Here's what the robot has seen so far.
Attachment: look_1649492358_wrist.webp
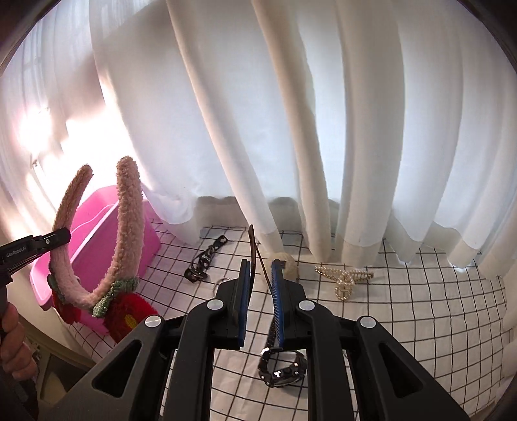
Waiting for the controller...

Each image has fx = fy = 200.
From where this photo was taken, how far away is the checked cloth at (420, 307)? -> approx. 9.7 inches
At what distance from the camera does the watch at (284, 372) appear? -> approx. 7.6 inches
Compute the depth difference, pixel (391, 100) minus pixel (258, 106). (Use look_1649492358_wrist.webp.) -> approx. -5.6 inches
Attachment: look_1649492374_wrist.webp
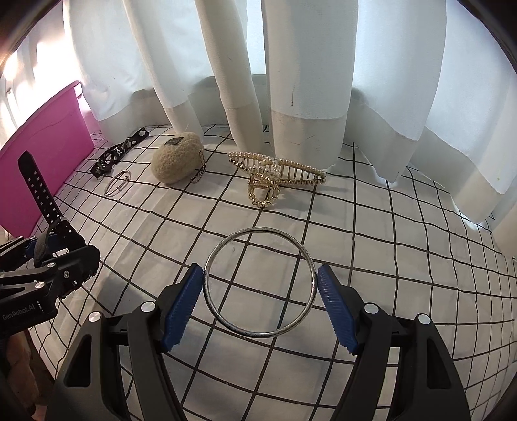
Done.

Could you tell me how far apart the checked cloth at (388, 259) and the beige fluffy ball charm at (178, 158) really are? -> approx. 9.4 inches
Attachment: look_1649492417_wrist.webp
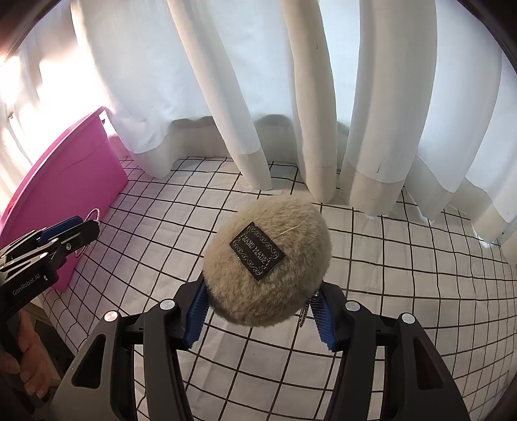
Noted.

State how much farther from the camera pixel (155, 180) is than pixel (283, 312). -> approx. 11.0 inches
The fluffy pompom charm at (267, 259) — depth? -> approx. 3.3 inches
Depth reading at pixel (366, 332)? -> approx. 2.3 inches
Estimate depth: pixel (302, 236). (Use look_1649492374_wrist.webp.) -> approx. 6.9 inches
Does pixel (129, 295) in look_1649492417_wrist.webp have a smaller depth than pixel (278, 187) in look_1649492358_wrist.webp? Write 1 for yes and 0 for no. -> 1
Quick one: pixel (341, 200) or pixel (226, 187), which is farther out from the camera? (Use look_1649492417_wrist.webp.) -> pixel (226, 187)
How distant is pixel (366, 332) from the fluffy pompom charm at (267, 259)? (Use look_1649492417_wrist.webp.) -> approx. 2.0 inches
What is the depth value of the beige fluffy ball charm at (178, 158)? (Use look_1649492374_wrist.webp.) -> approx. 7.8 inches
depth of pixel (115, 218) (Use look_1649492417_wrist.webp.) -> approx. 12.3 inches
